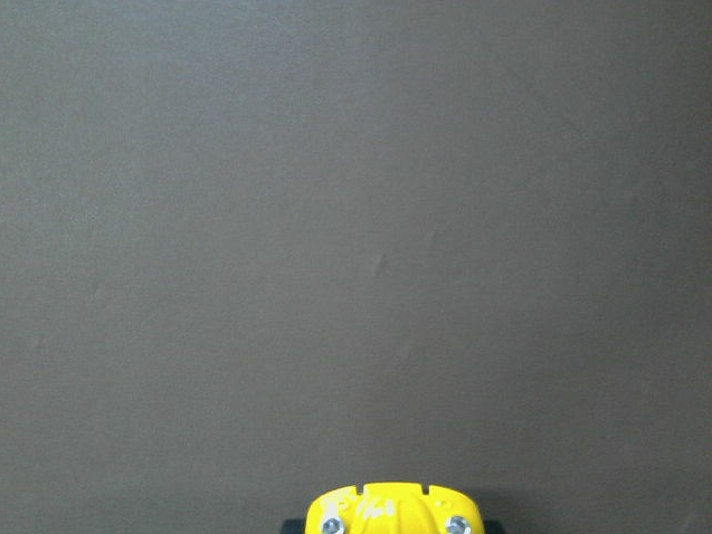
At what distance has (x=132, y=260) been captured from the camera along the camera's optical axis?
18.8 cm

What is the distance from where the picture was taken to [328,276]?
0.184m

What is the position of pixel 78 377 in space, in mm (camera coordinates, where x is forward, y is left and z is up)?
(185, 99, -39)

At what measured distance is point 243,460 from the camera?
0.589ft

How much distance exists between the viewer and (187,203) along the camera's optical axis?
0.621ft

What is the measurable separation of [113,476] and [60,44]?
16.1cm

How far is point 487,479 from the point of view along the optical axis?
0.175 metres

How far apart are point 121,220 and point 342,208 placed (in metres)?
0.081

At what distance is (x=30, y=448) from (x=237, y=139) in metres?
0.133

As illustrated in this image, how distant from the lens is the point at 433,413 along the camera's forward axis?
178mm

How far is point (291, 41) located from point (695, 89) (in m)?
0.147

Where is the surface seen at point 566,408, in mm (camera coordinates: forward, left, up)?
(177, -71, -48)

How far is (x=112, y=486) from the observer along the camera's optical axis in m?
0.180

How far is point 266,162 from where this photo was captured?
18.9 centimetres

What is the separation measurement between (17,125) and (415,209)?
15.2cm

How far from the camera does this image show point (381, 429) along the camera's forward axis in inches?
7.03

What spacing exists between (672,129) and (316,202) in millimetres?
129

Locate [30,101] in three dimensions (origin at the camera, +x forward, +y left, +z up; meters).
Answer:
(0.196, 0.123, 0.063)
